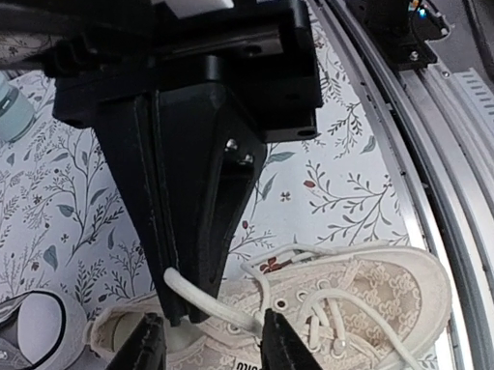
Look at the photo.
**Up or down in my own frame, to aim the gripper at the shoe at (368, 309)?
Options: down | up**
down

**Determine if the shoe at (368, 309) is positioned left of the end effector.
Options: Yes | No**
No

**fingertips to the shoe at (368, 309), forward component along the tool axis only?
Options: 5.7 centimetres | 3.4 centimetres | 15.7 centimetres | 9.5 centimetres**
5.7 centimetres

